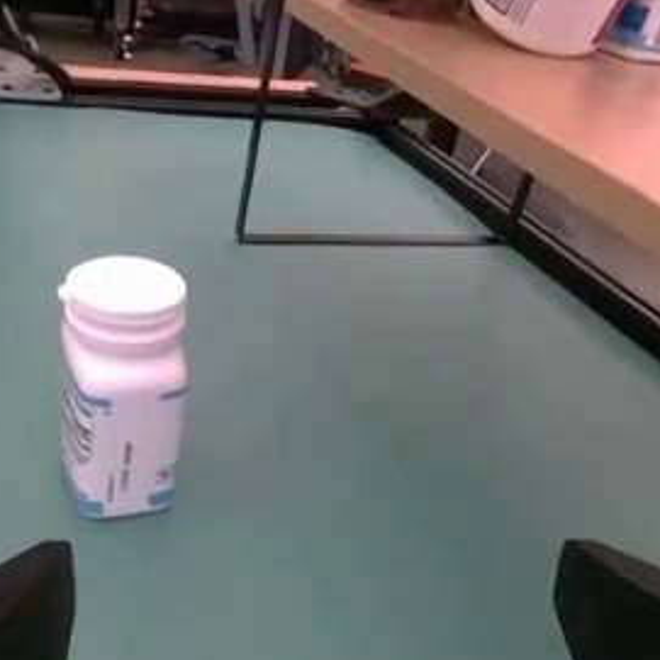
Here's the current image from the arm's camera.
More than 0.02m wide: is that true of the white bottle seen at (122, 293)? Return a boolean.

true

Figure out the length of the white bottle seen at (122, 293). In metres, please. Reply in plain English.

I'd guess 0.090m.

